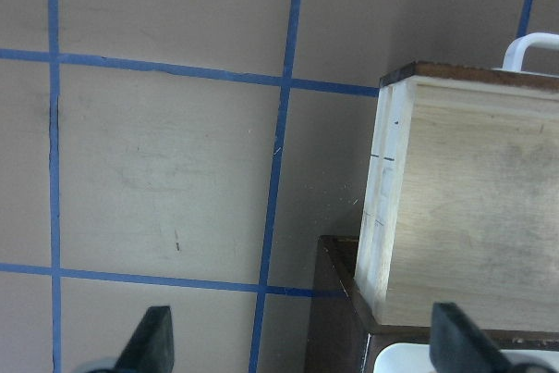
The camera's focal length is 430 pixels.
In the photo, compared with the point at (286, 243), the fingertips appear lower.
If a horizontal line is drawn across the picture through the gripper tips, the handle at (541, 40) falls above it.
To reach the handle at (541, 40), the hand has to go right.
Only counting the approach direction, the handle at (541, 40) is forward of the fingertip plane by 0.184 m.
